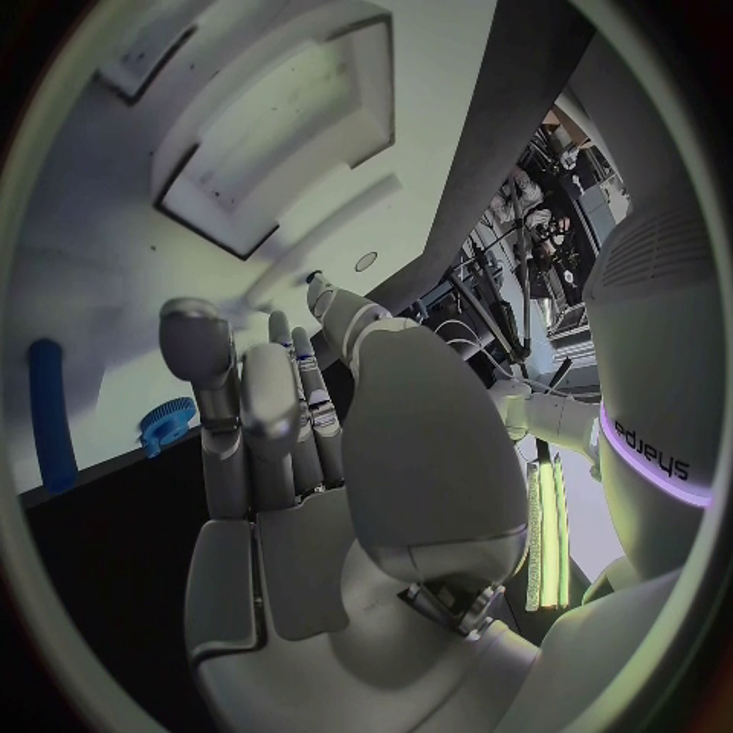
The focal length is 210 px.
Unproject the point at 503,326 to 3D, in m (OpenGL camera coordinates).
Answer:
(0.512, 0.113, -0.629)

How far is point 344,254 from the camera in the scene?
5.48 inches

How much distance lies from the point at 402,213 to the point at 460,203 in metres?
0.108

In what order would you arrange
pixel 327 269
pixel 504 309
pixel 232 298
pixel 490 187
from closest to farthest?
pixel 232 298 → pixel 327 269 → pixel 490 187 → pixel 504 309

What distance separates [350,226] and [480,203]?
0.223 meters

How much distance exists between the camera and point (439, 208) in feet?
0.573

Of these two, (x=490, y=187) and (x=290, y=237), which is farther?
(x=490, y=187)

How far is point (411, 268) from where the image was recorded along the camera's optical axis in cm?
30.3

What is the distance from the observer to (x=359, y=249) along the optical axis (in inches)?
5.85

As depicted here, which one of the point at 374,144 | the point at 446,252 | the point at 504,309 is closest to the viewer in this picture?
the point at 374,144

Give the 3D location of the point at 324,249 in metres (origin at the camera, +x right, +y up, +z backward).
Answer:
(-0.023, 0.058, -0.119)

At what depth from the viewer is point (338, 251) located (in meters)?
0.131

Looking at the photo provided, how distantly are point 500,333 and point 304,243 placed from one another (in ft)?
2.278

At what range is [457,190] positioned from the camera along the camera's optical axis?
0.159 m

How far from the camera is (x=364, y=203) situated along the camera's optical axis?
10.5 cm

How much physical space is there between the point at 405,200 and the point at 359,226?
4.2 cm

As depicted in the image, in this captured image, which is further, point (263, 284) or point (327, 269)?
point (327, 269)

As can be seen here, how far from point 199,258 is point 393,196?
115 mm

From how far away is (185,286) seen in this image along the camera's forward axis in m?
0.074

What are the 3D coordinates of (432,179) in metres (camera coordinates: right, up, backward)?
(0.053, 0.111, -0.123)

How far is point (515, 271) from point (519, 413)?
274.9 centimetres

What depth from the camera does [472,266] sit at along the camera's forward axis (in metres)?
0.716

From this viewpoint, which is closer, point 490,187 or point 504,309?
point 490,187
